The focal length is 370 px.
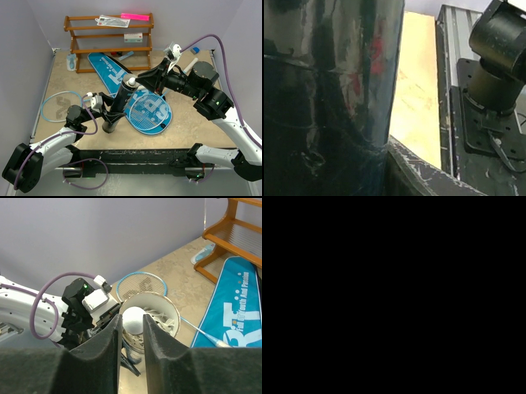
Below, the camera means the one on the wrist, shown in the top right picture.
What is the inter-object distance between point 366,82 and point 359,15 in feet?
0.050

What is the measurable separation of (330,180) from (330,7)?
39 mm

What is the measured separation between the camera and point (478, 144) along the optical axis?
48.9 cm

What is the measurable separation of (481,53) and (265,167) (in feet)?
1.431

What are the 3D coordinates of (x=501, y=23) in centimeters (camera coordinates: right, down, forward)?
(11.9, -8.7, 46.2)

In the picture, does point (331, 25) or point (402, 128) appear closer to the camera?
point (331, 25)

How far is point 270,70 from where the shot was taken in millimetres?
69

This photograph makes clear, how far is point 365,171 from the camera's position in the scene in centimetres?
9.2

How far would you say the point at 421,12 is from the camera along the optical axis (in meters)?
0.794

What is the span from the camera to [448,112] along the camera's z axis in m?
0.540

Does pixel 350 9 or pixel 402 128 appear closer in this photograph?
pixel 350 9

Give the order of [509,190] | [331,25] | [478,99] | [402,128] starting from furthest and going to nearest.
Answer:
1. [478,99]
2. [402,128]
3. [509,190]
4. [331,25]

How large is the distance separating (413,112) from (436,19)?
33.5 centimetres

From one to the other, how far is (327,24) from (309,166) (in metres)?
0.031

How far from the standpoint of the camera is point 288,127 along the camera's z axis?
7.4cm

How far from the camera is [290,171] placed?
78 millimetres

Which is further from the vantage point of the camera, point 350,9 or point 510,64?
point 510,64

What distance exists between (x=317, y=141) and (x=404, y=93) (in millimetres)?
474

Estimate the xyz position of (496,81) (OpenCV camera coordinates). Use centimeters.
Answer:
(12.3, -2.2, 50.8)

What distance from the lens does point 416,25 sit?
2.362 ft

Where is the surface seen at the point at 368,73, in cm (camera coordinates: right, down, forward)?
(-0.6, -0.5, 8.2)

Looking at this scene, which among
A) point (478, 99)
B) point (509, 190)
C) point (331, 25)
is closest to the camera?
point (331, 25)

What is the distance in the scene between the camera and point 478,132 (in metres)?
0.505
